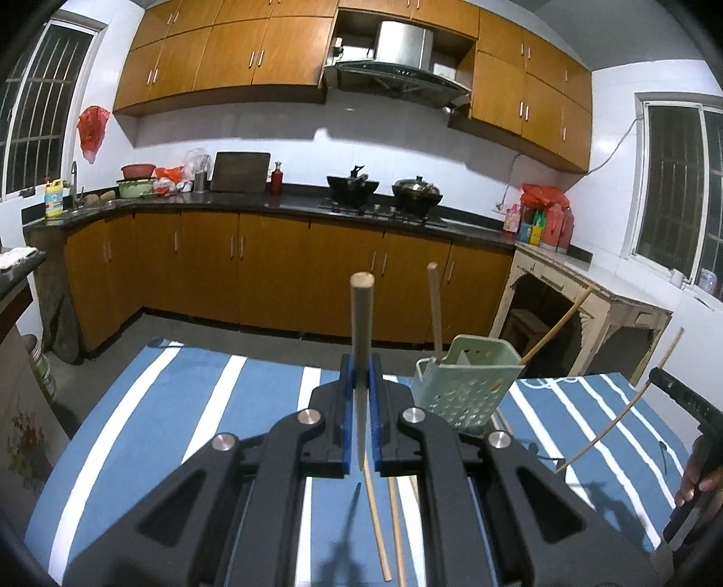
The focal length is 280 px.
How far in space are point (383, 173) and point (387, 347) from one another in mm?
1179

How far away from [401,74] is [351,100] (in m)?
0.523

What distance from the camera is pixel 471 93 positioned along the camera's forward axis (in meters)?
1.278

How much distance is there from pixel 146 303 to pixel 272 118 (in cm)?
155.4

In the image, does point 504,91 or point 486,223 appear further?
point 486,223

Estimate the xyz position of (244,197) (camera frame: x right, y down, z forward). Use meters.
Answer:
(-0.728, -0.609, 1.551)

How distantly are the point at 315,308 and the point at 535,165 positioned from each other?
6.820ft

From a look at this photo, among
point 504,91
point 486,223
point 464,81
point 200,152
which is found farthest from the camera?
point 486,223

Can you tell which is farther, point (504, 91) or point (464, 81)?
point (464, 81)

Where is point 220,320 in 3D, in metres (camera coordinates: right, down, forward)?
(-0.916, 0.171, 1.643)

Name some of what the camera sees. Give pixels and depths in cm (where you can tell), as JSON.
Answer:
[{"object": "pale green perforated utensil holder", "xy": [466, 389], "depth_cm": 31.0}, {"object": "wooden chopstick", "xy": [362, 343]}, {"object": "blue striped desk", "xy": [190, 407], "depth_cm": 32.1}]

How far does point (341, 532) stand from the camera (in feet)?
0.690

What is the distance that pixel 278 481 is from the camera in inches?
2.01

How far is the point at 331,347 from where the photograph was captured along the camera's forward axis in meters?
1.633

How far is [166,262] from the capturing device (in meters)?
1.377

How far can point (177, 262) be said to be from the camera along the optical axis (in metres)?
1.383

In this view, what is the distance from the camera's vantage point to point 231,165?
65.28 inches

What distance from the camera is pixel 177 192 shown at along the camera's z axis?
1584 mm
